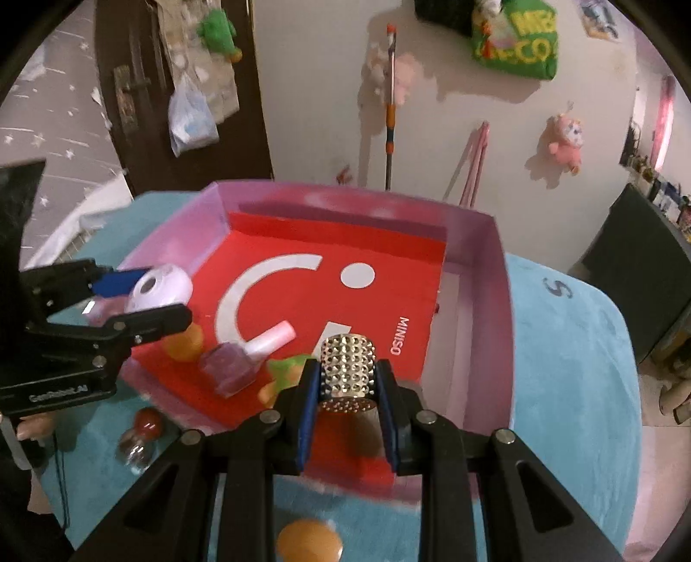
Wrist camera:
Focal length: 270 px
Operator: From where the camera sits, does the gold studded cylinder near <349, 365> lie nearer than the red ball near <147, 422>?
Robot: yes
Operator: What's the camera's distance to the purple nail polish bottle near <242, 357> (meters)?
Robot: about 0.176 meters
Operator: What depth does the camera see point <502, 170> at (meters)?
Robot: about 0.899 meters
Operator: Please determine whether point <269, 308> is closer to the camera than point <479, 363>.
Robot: no
